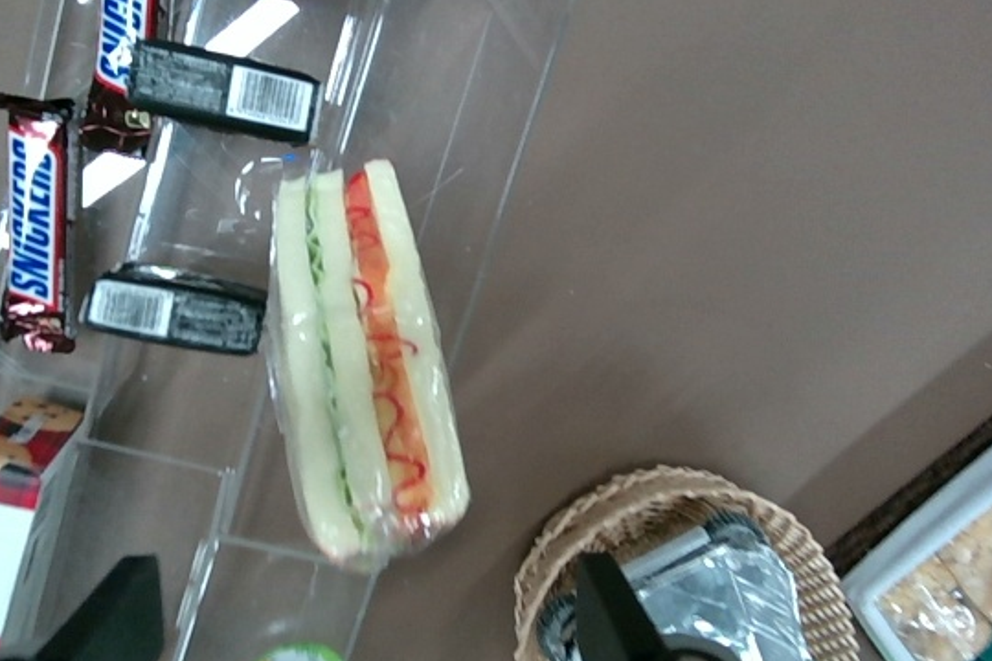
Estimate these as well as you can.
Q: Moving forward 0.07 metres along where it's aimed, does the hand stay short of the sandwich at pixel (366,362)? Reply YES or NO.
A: YES.
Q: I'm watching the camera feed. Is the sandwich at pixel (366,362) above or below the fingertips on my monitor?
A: Above.
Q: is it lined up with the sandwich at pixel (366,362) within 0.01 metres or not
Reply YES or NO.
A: NO.
